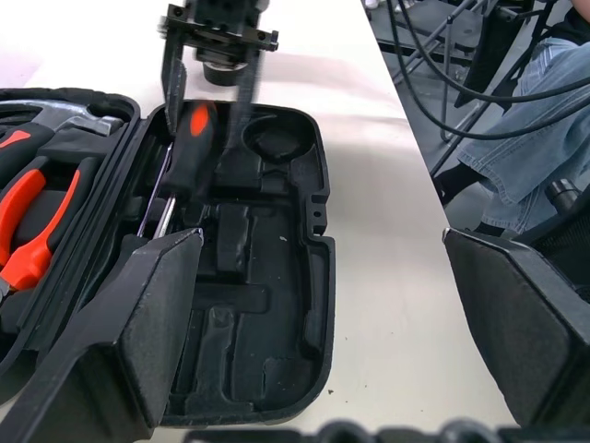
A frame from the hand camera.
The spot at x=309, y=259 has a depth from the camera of 22 cm.
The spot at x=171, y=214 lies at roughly 22 cm from the camera.
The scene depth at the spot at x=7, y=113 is 29 cm.
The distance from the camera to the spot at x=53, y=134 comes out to 27 cm.
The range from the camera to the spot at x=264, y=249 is 24 cm.
